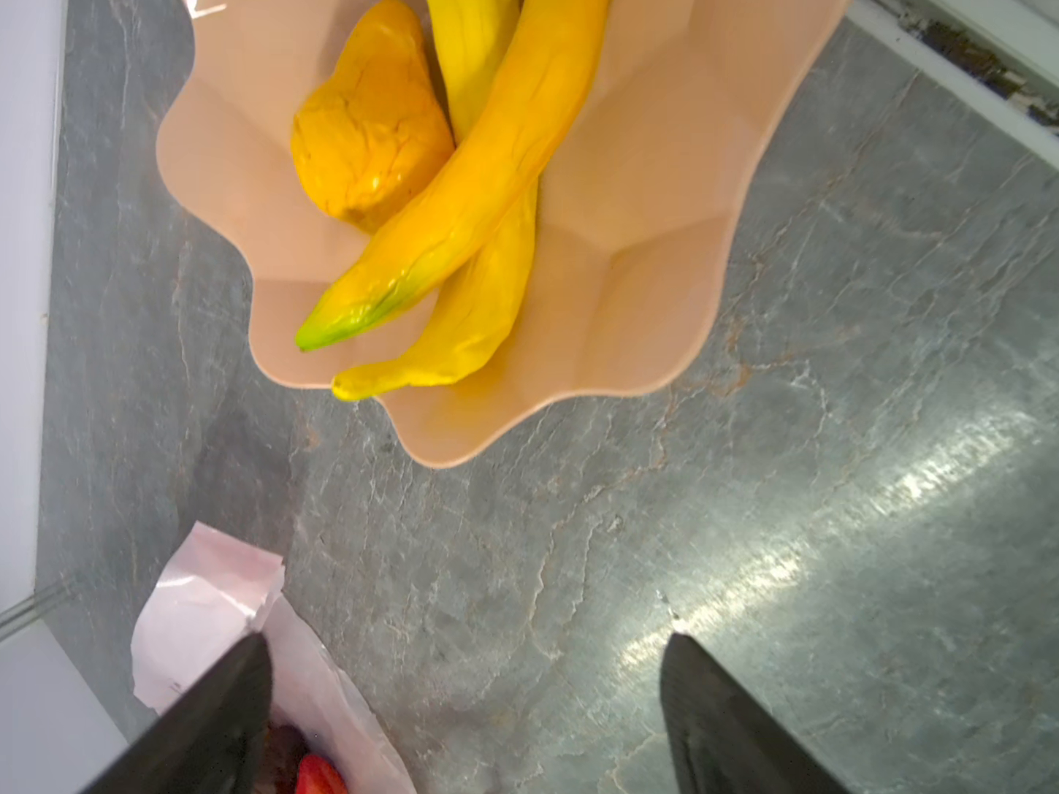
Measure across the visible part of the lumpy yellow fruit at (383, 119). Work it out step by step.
Actual span ≈ 6.9 cm
Opposite edges: (322, 210), (425, 58)
Span in the image = √((425 - 322)² + (210 - 58)²) = 184 px
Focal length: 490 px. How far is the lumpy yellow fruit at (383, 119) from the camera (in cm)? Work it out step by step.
Distance = focal length × actual span / span in the image = 490 × 6.9 / 184 = 18.4 cm
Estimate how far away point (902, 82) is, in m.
0.151
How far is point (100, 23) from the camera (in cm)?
32.6
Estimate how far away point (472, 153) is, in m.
0.161
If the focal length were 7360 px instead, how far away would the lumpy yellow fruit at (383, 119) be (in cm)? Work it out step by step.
Distance = focal length × actual span / span in the image = 7360 × 6.9 / 184 = 276.0 cm
